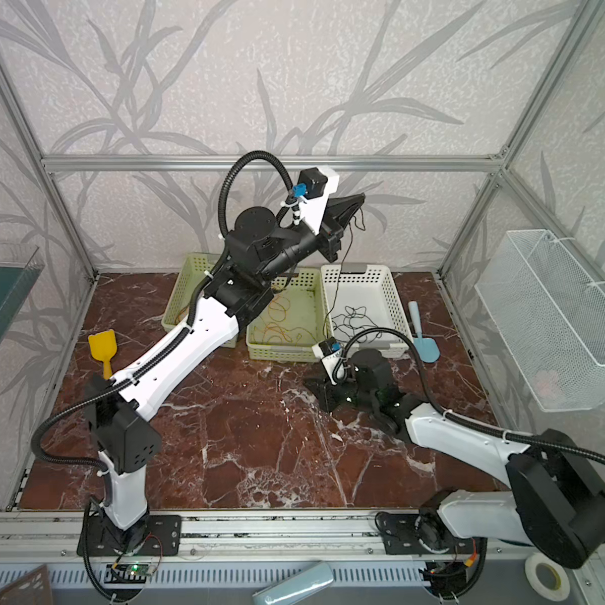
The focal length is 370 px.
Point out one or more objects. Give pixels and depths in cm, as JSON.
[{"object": "yellow plastic scoop", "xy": [104, 345], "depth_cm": 104.3}, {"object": "pink object in mesh basket", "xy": [546, 383], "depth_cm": 74.3}, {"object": "white wire mesh basket", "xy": [563, 355], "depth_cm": 78.5}]
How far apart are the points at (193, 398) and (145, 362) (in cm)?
49.6
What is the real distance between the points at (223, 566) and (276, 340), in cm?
54.0
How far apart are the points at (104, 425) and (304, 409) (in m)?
0.56
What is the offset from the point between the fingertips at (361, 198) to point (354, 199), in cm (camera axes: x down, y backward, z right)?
0.6, 1.4, -1.4
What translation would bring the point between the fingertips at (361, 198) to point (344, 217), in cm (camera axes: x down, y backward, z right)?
2.9, -0.6, -2.5
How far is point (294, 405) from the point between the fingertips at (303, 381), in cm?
10.5
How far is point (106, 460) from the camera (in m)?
0.53
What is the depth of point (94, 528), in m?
0.76
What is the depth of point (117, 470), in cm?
49.9
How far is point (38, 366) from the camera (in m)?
0.99
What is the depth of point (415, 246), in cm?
122.0
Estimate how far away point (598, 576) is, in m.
0.72
